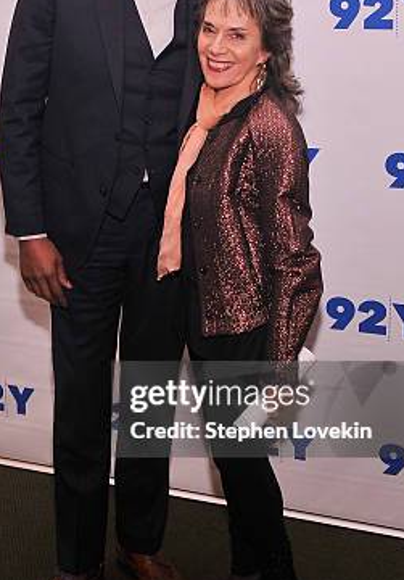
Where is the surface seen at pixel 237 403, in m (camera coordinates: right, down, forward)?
(0.08, 0.25, 2.21)

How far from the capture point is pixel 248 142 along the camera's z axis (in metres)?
2.03

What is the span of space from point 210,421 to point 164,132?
2.17 ft

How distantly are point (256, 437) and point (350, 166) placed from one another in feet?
2.87

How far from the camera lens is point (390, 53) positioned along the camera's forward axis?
8.51 feet

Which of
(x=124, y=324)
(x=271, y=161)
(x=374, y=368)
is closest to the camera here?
(x=271, y=161)

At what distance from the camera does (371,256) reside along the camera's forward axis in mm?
2758

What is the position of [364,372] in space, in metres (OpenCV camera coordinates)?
(0.45, 0.23, 2.86)

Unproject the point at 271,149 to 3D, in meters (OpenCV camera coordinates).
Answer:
(0.14, -0.28, 2.01)

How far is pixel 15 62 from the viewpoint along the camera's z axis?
7.13ft

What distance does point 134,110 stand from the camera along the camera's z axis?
2.15 metres

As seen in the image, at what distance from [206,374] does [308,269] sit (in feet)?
1.09

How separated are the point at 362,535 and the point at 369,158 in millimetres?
1079

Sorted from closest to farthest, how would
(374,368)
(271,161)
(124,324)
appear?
(271,161) < (124,324) < (374,368)

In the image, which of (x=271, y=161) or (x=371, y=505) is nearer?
(x=271, y=161)

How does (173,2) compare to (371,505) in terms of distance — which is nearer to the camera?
(173,2)

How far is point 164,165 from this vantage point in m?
2.20

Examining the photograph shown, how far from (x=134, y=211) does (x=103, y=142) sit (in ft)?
0.55

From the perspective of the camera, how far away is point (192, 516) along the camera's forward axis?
3029 mm

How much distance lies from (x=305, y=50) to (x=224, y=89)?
2.25 feet

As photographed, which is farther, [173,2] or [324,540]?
[324,540]

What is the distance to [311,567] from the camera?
2.76 m

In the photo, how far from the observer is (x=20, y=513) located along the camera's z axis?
3.00 metres
